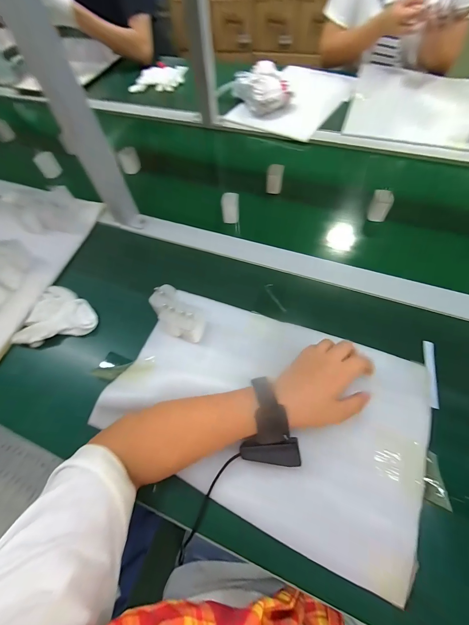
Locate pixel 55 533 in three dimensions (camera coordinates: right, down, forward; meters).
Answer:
(-0.140, 0.172, 0.203)

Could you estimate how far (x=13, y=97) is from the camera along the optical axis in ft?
3.367

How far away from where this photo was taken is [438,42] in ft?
2.775

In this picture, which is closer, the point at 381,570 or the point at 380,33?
the point at 381,570

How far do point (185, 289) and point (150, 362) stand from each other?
0.891ft

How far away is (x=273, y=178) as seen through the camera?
1.940 ft

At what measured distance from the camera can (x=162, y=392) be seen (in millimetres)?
404

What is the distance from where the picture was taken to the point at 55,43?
1.145ft

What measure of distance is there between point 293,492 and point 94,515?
213 mm

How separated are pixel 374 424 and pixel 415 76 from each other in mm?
1024

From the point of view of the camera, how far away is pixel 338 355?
1.066 feet

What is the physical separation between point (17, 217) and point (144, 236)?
0.259 metres

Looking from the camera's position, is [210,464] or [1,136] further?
[1,136]

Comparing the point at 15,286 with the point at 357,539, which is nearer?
the point at 357,539

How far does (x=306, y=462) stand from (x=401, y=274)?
29.77 inches

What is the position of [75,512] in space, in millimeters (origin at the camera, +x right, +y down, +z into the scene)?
(-135, 169, 220)

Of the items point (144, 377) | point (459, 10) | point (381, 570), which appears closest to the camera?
point (381, 570)

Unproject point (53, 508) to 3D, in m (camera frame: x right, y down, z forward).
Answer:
(-0.151, 0.164, 0.218)

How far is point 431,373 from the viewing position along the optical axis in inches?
14.72

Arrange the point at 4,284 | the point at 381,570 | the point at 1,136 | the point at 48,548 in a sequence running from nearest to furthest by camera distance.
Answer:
the point at 48,548
the point at 381,570
the point at 4,284
the point at 1,136

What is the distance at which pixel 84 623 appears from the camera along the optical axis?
0.189m

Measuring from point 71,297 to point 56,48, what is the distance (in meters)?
0.351

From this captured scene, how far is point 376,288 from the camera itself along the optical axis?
62.7cm
